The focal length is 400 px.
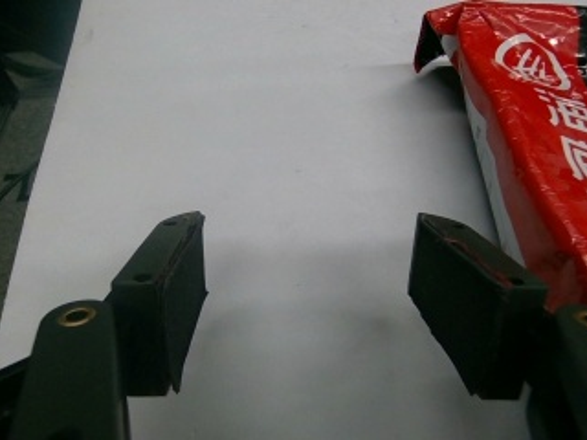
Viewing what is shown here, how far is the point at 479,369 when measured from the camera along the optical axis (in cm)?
7.3

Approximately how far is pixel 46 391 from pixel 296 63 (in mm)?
173

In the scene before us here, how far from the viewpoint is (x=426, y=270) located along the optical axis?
0.299 ft

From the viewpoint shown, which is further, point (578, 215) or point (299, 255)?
point (299, 255)

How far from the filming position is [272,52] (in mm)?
194

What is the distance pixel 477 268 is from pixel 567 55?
0.115m

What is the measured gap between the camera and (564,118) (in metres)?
0.122

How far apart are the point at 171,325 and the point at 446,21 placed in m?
0.144

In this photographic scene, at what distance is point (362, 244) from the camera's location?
13.2 centimetres

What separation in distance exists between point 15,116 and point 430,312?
4.397 ft

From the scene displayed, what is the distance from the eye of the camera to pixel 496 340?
0.069 m

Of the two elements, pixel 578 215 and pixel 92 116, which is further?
pixel 92 116

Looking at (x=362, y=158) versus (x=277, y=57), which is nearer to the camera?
(x=362, y=158)

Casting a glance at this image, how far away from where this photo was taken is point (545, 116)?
0.120 meters

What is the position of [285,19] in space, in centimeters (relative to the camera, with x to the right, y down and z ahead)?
(-0.5, -10.7, 21.1)

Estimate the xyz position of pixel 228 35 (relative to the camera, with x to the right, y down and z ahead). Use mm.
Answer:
(-34, -95, 202)

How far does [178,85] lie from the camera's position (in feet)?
0.588

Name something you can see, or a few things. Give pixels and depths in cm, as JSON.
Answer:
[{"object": "red pouch", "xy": [560, 138], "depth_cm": 11.7}]
